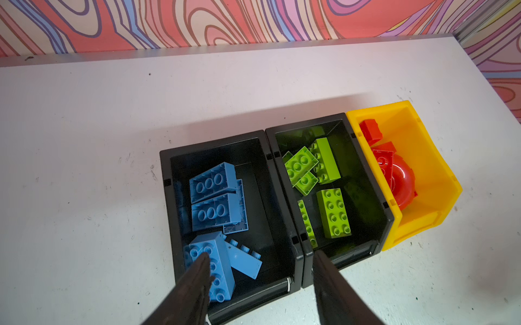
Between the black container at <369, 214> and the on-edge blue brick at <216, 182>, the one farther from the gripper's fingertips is the black container.
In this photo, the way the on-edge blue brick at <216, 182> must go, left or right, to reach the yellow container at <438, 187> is right.
